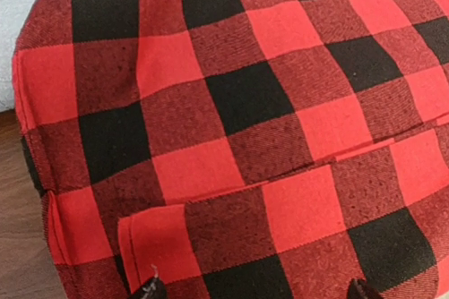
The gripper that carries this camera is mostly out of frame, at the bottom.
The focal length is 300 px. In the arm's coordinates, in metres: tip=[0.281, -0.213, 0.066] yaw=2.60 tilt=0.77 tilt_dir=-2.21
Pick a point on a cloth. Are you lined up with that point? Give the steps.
Cloth: pixel (274, 110)
Going straight down, the gripper lands at: (247, 279)
Gap right in the image: about 0.014 m
Gap up in the image: about 0.089 m
Image right, in the arm's axes = (cos(yaw), sin(yaw)) = (cos(2.60), sin(2.60)) = (-0.857, 0.516)
Image up, in the arm's axes = (-sin(yaw), cos(yaw)) = (-0.516, -0.857)
Move = gap right * image right + gap up * image up = 0.014 * (-0.857, 0.516) + 0.089 * (-0.516, -0.857) = (-0.058, -0.069) m
Goal = tip + move = (0.281, -0.213) + (-0.058, -0.069) = (0.223, -0.282) m
Distance to move = sqrt((-0.058)^2 + (-0.069)^2) = 0.090 m
Lined up (within 0.02 m)? 0.090 >= 0.02, so no
